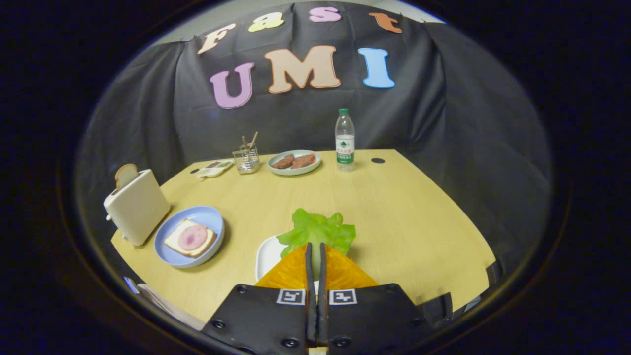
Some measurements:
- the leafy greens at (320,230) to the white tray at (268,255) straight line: 6in
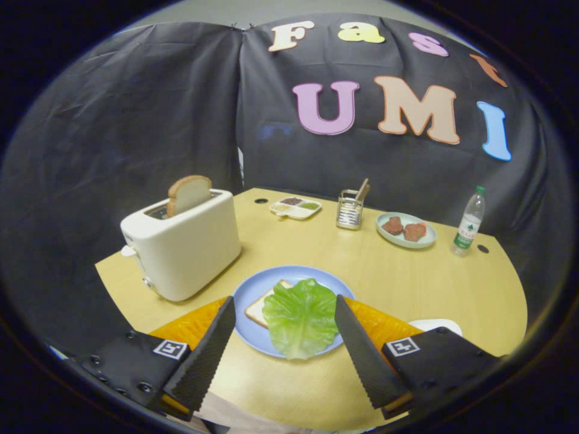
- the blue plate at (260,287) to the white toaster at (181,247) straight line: 6in
